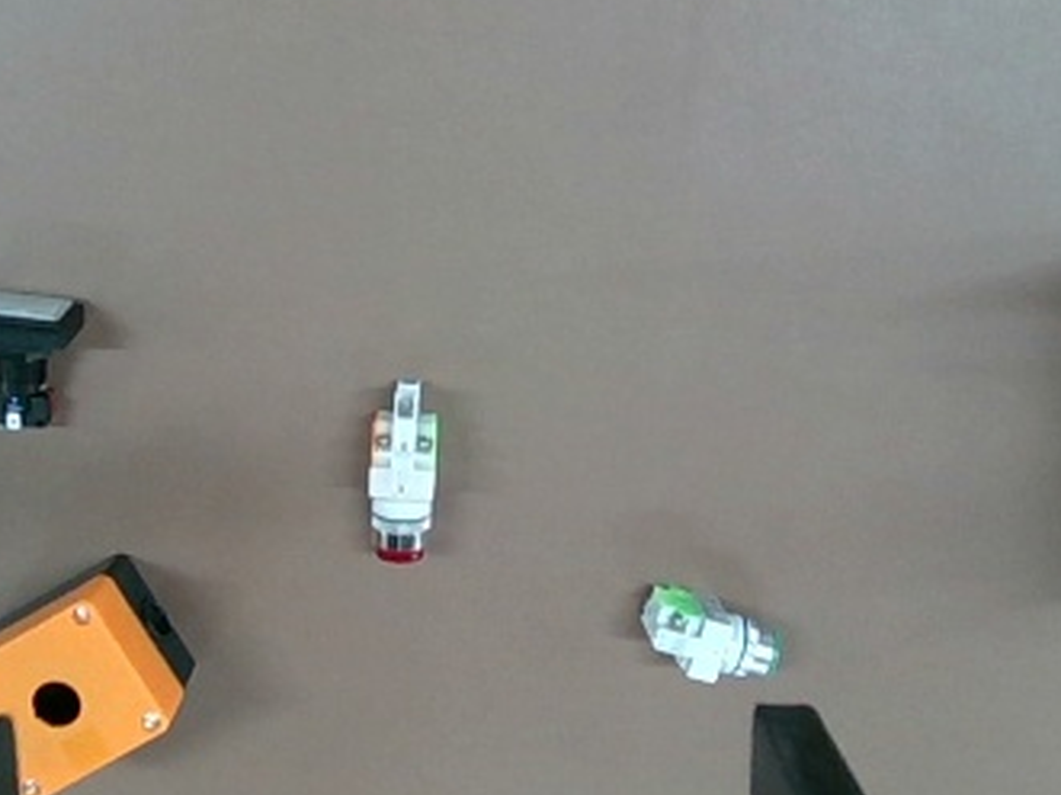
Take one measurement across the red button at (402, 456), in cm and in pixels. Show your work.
Actual size ≈ 8.5 cm
Opposite edges: (402, 379), (402, 562)
Apparent size = 562 - 379 = 183 px
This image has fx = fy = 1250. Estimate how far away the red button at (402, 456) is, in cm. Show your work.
Distance from the camera = focal length · actual size / apparent size = 1250 · 8.5 / 183 = 58.1 cm
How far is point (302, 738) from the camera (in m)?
0.622
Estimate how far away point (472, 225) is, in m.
0.589
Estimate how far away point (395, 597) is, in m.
0.613
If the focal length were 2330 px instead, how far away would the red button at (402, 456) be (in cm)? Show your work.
Distance from the camera = focal length · actual size / apparent size = 2330 · 8.5 / 183 = 108.2 cm
